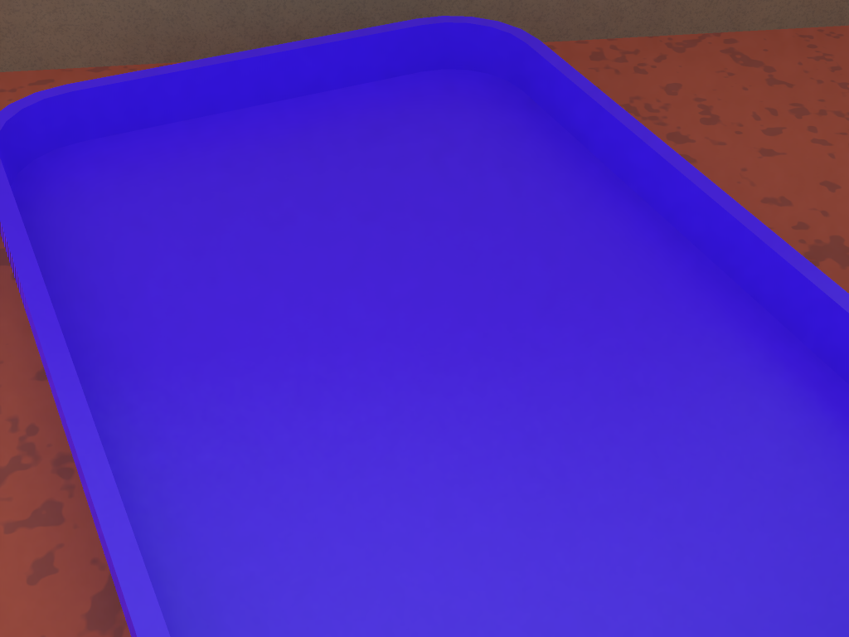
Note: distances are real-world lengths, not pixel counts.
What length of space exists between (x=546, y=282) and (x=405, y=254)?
32 millimetres

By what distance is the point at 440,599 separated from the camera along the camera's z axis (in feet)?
0.597

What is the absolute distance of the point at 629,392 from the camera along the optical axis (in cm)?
22.0

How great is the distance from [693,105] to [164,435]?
0.182 meters

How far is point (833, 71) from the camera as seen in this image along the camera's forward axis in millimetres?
333

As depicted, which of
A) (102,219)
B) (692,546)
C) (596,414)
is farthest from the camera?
(102,219)

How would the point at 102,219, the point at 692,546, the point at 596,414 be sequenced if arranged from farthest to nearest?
the point at 102,219, the point at 596,414, the point at 692,546

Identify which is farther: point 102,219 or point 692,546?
point 102,219

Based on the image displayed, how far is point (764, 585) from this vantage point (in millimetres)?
185

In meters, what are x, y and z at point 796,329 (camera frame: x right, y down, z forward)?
(0.077, 0.002, 0.234)

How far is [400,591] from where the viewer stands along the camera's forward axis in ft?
0.600

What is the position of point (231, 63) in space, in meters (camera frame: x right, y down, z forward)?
(-0.050, -0.066, 0.294)

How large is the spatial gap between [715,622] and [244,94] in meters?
0.188

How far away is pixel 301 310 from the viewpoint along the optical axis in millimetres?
238

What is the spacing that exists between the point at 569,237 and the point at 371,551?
101mm

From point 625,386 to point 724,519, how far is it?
0.118ft

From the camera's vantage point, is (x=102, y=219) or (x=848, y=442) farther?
(x=102, y=219)

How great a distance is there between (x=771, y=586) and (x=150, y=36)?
9.04 inches

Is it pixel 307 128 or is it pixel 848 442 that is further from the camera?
pixel 307 128

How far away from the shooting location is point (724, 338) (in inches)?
9.19

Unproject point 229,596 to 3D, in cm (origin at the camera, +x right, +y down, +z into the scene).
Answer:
(-3.1, 4.5, 18.1)

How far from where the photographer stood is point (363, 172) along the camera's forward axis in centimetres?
28.0

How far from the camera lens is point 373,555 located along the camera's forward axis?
7.42 inches
